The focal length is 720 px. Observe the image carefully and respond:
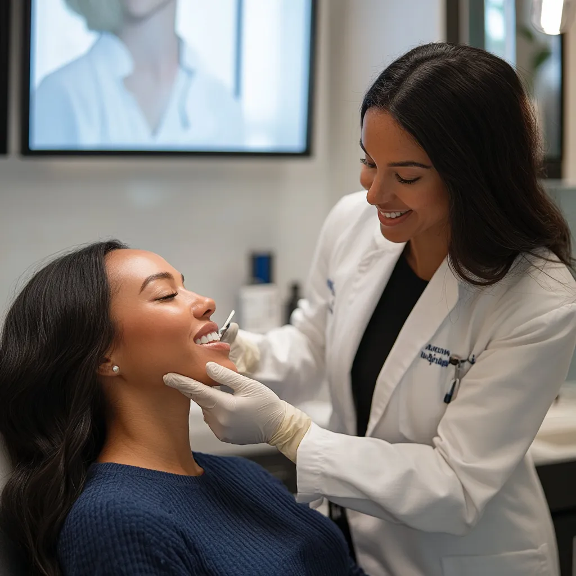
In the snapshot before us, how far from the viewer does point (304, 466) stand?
47.6 inches

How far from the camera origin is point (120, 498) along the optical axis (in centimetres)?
107

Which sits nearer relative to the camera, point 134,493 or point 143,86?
point 134,493

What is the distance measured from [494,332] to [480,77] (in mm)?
425

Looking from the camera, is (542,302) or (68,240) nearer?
(542,302)

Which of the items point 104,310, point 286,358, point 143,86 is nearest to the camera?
point 104,310

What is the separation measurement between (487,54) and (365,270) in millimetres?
494

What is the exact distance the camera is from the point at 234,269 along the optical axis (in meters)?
2.41

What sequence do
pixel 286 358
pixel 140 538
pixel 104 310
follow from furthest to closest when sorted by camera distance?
pixel 286 358
pixel 104 310
pixel 140 538

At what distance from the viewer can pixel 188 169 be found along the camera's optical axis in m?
2.30

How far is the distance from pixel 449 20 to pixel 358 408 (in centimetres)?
107

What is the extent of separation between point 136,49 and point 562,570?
1.76 metres

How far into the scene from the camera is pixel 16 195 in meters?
2.12

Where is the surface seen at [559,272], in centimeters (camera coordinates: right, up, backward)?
(47, 3, -123)

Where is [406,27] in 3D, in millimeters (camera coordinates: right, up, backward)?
(334, 732, -2023)

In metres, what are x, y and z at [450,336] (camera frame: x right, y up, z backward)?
(0.30, -0.09, -1.31)

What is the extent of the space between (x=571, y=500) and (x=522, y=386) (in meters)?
0.73

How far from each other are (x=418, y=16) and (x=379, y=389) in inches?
44.7

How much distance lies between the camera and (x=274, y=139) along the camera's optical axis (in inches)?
90.7

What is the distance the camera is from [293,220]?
2475 mm

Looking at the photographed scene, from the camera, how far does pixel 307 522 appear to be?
1323 mm

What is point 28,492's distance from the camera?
1127 mm

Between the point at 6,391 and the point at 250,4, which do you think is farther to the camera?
the point at 250,4
